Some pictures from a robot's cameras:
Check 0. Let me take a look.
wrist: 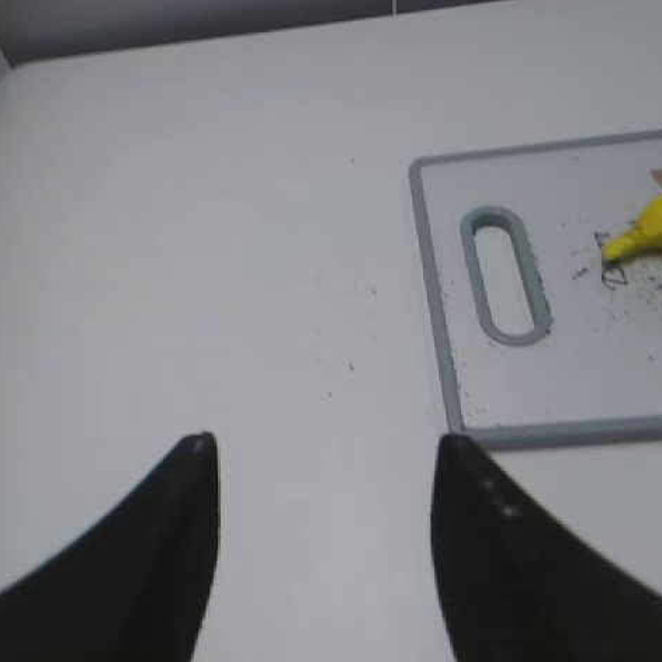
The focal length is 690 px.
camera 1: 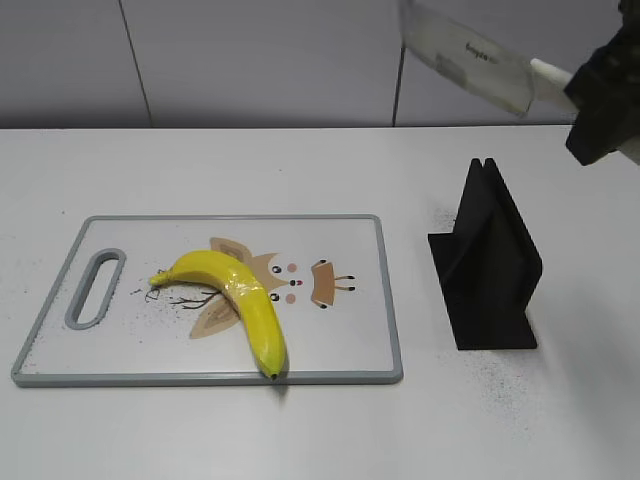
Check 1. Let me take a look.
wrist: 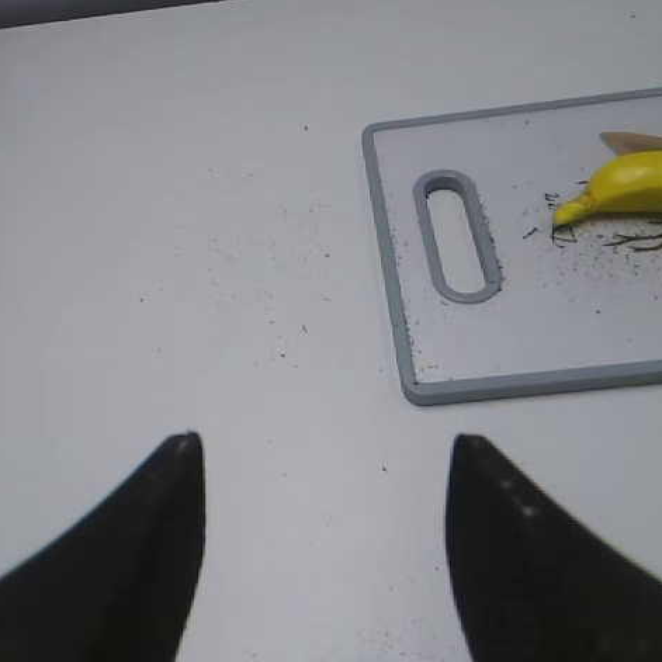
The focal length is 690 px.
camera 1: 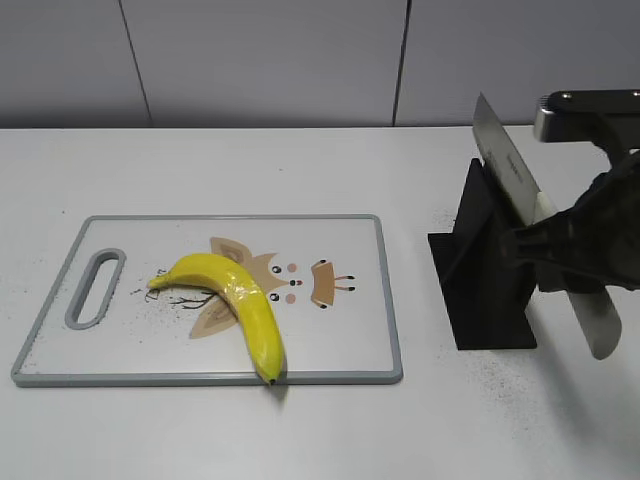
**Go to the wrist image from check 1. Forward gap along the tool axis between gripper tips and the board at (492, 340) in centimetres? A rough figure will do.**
25 centimetres

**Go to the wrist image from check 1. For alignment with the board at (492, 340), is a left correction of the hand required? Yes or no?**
no

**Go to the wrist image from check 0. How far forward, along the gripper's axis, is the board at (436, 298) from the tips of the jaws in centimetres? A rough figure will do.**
30 centimetres

